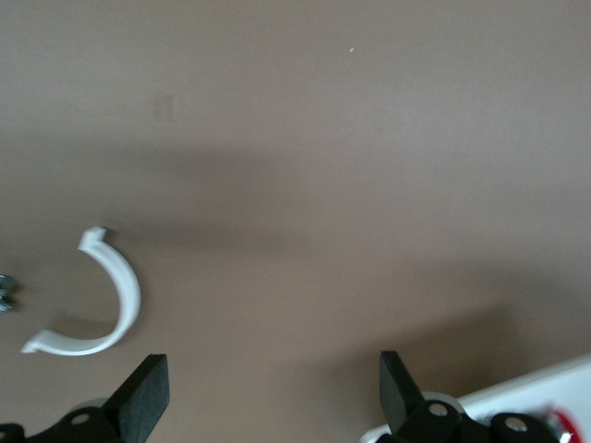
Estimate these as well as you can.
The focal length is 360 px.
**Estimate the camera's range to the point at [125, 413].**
115mm

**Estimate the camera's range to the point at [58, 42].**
386mm

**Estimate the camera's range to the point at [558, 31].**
380mm

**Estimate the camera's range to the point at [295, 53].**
387mm

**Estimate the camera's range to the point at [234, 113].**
403mm

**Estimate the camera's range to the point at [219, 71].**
392mm

